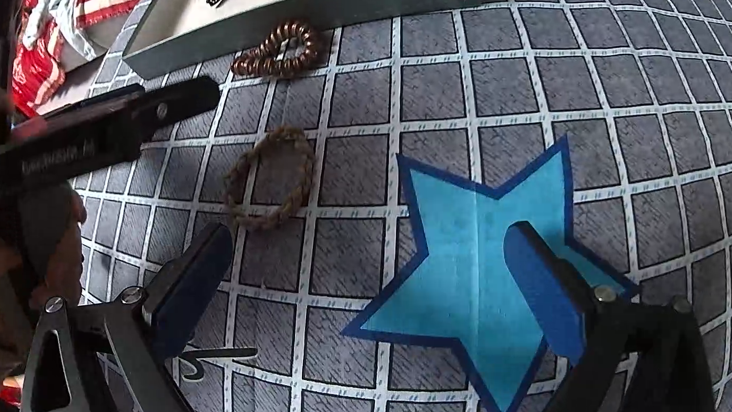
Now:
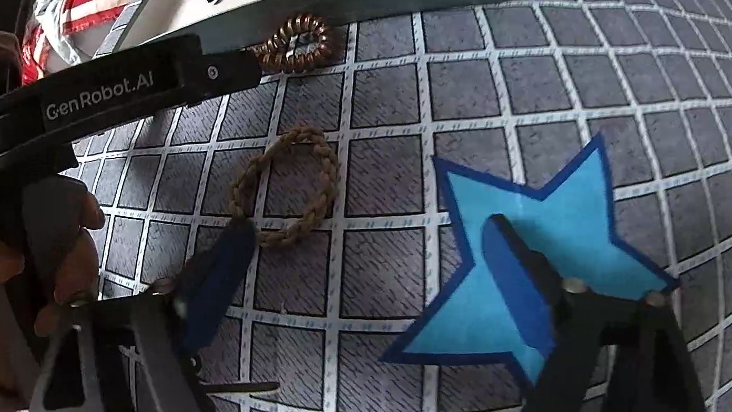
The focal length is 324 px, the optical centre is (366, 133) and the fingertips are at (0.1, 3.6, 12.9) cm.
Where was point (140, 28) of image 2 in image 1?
[148, 30]
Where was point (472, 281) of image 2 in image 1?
[425, 270]
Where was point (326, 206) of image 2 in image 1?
[301, 196]
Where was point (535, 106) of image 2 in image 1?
[500, 108]
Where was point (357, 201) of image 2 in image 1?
[329, 192]
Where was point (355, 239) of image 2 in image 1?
[325, 225]
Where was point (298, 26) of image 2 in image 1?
[287, 32]
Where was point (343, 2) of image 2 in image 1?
[329, 8]
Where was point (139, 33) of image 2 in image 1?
[147, 35]
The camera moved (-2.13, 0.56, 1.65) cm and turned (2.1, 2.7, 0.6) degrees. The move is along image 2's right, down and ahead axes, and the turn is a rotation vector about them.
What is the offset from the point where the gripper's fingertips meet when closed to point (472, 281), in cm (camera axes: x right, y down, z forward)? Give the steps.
In image 1: (425, 270)
Lens distortion: too large to triangulate
Depth by eye ≈ 11.1 cm
Right of the camera ≈ 4.1 cm
Down from the camera ≈ 5.7 cm
Offset = (right, down, depth) - fingertips = (4.1, 5.7, 11.1) - (0.1, 3.6, 12.9) = (4.0, 2.1, -1.8) cm
Between the fingers? maybe
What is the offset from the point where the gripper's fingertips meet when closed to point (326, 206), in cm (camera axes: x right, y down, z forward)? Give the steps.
In image 1: (301, 196)
Lens distortion: small
Corrected for the turn = (301, 196) rotated by (-2.1, -2.7, -0.6) degrees = (285, 210)
Disparity in x = 285 - 326 = -41 px
Pixels from centre = 285 - 366 = -81 px
Depth = (focal length · move right - pixels from centre · move ahead) / disparity = (324 · (-2.13) - (-81) · 1.65) / (-41) = (-690.12 - (-133.65)) / (-41) = -556.47 / (-41) = 13.6 cm
Right of the camera = (x - centre x) · depth / focal length = (326 - 366) · 13.6 / 324 = -1.7 cm
Down from the camera = (y - centre y) · depth / focal length = (206 - 133) · 13.6 / 324 = 3.1 cm
Offset = (right, down, depth) - fingertips = (-1.7, 3.1, 13.6) - (0.1, 3.6, 12.9) = (-1.8, -0.5, 0.7) cm
Between the fingers? maybe
